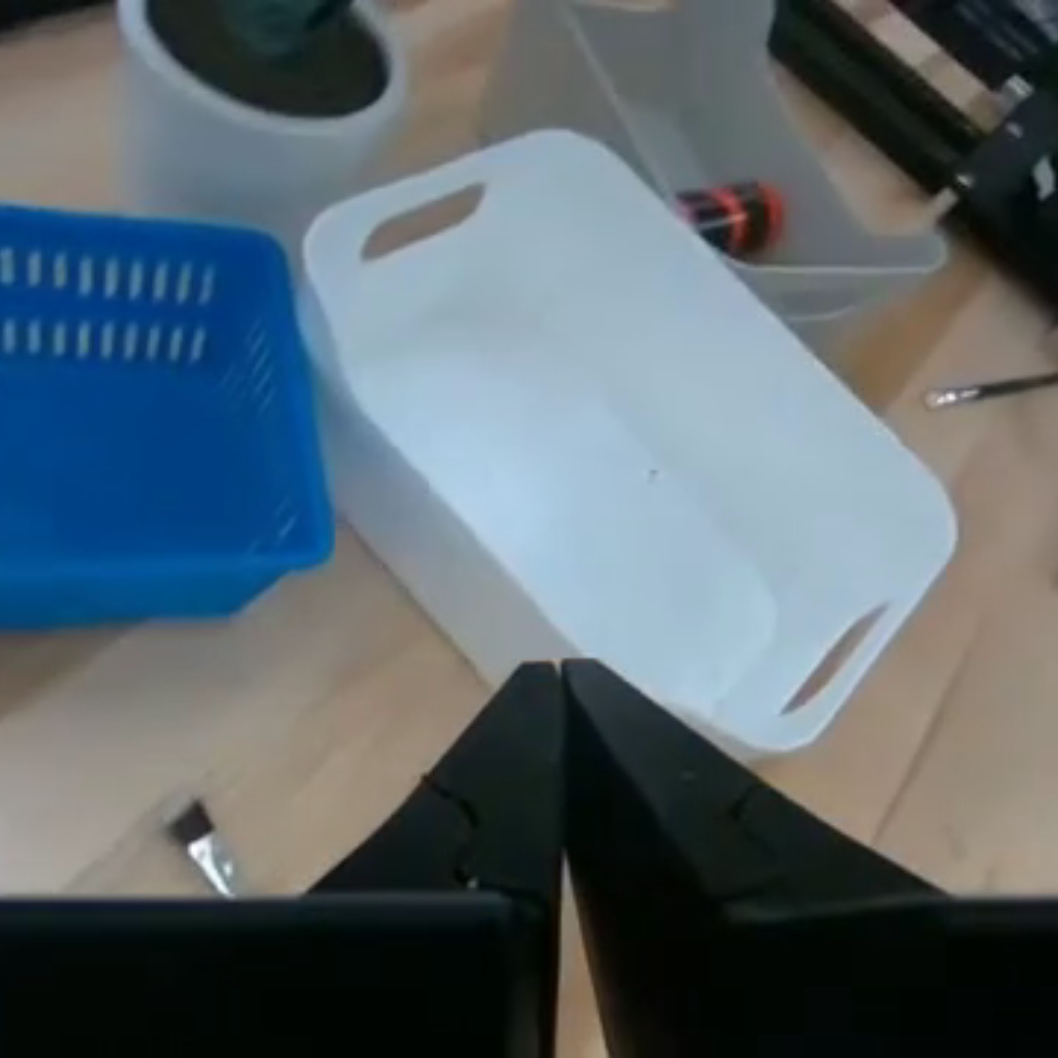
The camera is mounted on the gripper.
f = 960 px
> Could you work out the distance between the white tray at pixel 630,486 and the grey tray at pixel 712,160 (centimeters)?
Roughly 22.2cm.
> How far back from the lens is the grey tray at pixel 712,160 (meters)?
0.489m.
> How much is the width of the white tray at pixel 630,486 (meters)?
roughly 0.198m
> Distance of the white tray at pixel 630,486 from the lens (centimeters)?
Approximately 36.7cm.
